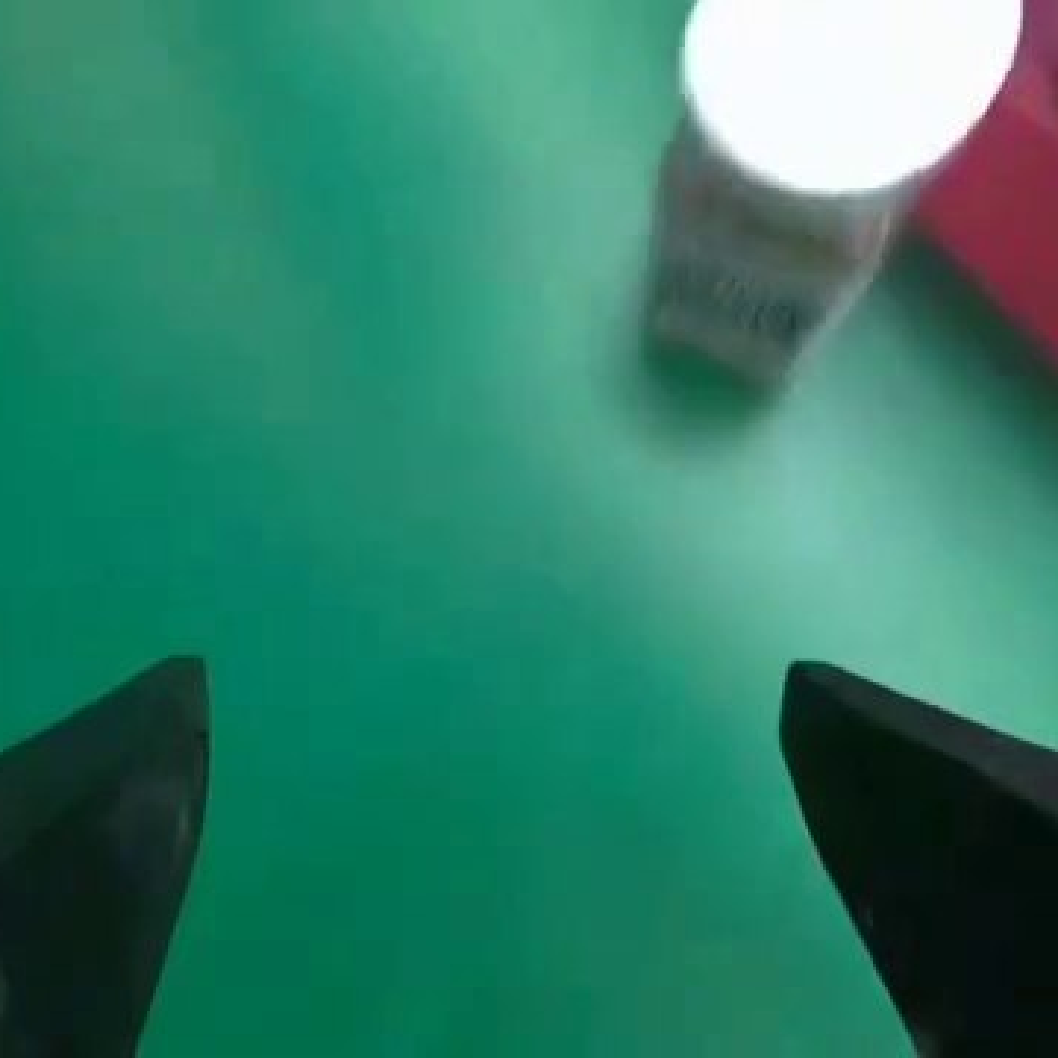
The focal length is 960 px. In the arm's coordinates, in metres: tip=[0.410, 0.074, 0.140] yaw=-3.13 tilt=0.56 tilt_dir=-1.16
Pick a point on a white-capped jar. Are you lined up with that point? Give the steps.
White-capped jar: at (836, 86)
Spot straight below the gripper: (583, 686)
Gap right in the picture ≈ 0.045 m
Gap up in the picture ≈ 0.088 m
Picture right, in the arm's axes = (cos(yaw), sin(yaw)) = (cos(-3.13), sin(-3.13)) = (-1.000, -0.012)
Picture up, in the arm's axes = (-sin(yaw), cos(yaw)) = (0.012, -1.000)
Move = gap right × picture right + gap up × picture up = 0.045 × (-1.000, -0.012) + 0.088 × (0.012, -1.000) = (-0.044, -0.089) m
New position = tip + move = (0.410, 0.074) + (-0.044, -0.089) = (0.366, -0.015) m
Distance to move = √((-0.044)² + (-0.089)²) = 0.099 m
Lined up (within 0.02 m)? 0.099 ≥ 0.02, so no
